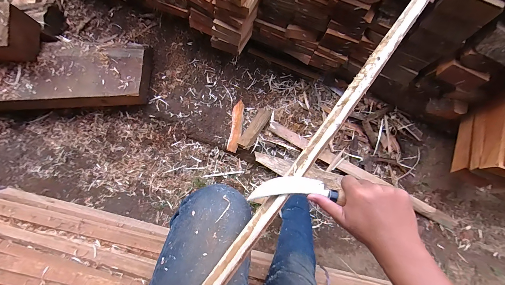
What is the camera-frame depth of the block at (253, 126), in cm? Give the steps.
Edges: (268, 109), (242, 147)
Physical size across the view: about 22.0 cm
Apparent size = sqrt((268 - 242)^2 + (147 - 109)^2) = 46 px
Focal length: about 220 px
Distance = focal length * physical size / apparent size = 220 * 22.0 / 46 = 105.2 cm
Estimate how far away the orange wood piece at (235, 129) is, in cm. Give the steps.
Edges: (240, 100), (232, 152)
Physical size across the view: about 25.7 cm
Apparent size = sqrt((240 - 232)^2 + (152 - 100)^2) = 53 px
Distance = focal length * physical size / apparent size = 220 * 25.7 / 53 = 106.7 cm
